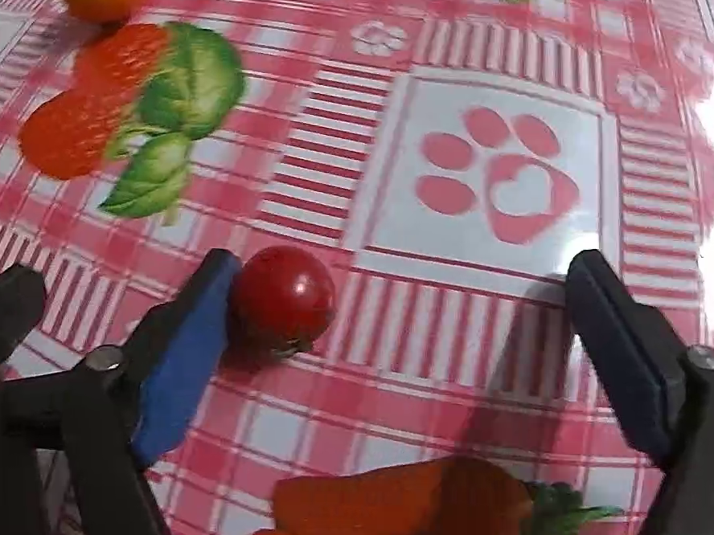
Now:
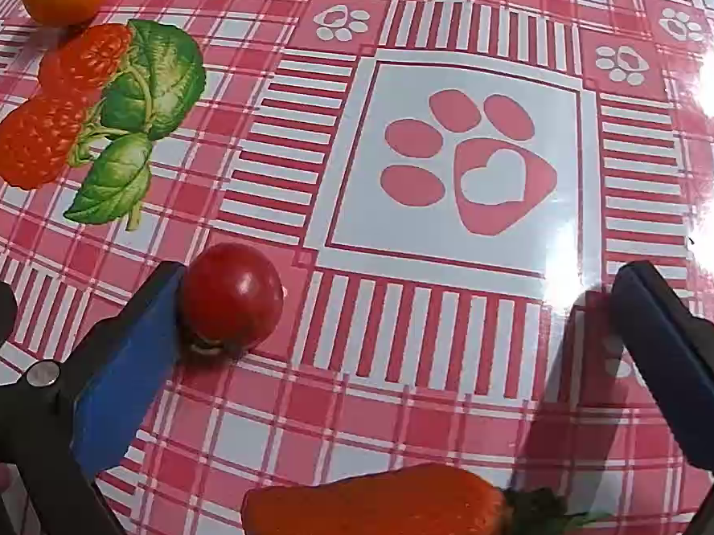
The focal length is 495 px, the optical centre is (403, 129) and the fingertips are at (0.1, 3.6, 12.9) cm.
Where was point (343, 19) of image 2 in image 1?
[379, 35]
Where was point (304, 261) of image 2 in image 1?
[341, 262]
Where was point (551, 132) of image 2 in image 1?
[575, 151]
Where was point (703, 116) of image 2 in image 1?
out of view
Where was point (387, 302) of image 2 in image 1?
[421, 303]
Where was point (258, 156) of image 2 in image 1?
[297, 160]
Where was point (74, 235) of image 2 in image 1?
[109, 228]
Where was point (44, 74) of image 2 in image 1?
[79, 68]
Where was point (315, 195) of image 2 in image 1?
[353, 200]
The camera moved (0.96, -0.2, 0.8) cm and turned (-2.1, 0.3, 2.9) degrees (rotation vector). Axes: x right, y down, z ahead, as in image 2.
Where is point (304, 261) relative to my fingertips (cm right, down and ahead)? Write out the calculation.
In image 1: (341, 262)
Lens distortion: small
Without the rotation = (341, 262) rotated by (2.1, -0.3, -2.9) degrees = (345, 246)
Shift in x = 345 − 304 = 41 px
Pixels from centre = 345 − 403 = -58 px
Depth = (focal length × move right − pixels from centre × move ahead) ÷ shift = (495 × 0.96 − (-58) × 0.8) ÷ 41 = (475.2 − (-46.4)) ÷ 41 = 521.6 ÷ 41 = 12.7 cm
Right of the camera = (x − centre x) × depth ÷ focal length = (304 − 403) × 12.7 ÷ 495 = -2.5 cm
Down from the camera = (y − centre y) × depth ÷ focal length = (261 − 129) × 12.7 ÷ 495 = 3.4 cm
From the fingertips = (right, down, depth) − fingertips = (-2.5, 3.4, 12.7) − (0.1, 3.6, 12.9) = (-2.6, -0.2, -0.2) cm
If I closed now, would that point be between the fingertips? maybe
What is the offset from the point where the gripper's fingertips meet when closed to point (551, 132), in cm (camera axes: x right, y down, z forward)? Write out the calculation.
In image 1: (575, 151)
Lens distortion: too large to triangulate
Estimated depth ≈ 14.0 cm
Right of the camera = (x − centre x) × depth ÷ focal length = (551 − 403) × 14.0 ÷ 495 = 4.2 cm
Down from the camera = (y − centre y) × depth ÷ focal length = (132 − 129) × 14.0 ÷ 495 = 0.1 cm
From the fingertips = (right, down, depth) − fingertips = (4.2, 0.1, 14.0) − (0.1, 3.6, 12.9) = (4.1, -3.5, 1.1) cm
If I closed now, would that point be between the fingertips? no
